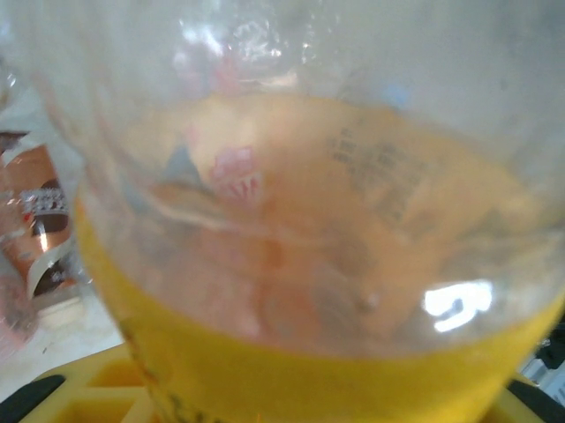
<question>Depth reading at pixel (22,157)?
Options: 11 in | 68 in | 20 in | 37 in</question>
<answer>11 in</answer>
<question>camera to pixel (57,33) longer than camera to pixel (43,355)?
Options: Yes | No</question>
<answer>Yes</answer>
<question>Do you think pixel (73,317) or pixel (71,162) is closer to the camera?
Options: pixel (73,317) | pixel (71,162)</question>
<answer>pixel (73,317)</answer>
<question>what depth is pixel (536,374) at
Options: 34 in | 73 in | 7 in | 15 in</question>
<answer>15 in</answer>
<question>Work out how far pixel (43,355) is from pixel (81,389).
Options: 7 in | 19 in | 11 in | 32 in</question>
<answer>11 in</answer>
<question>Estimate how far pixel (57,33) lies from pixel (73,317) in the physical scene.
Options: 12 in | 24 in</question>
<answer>12 in</answer>
